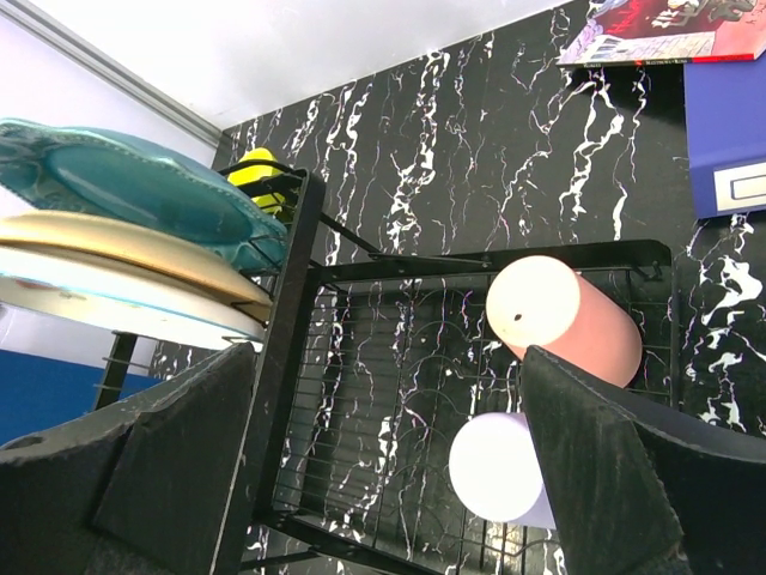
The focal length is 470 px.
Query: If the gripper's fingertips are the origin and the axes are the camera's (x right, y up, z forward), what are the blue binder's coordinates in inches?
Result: (10.2, 6.7, 8.0)
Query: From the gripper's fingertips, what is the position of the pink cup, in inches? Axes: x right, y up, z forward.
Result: (3.8, 0.5, 5.4)
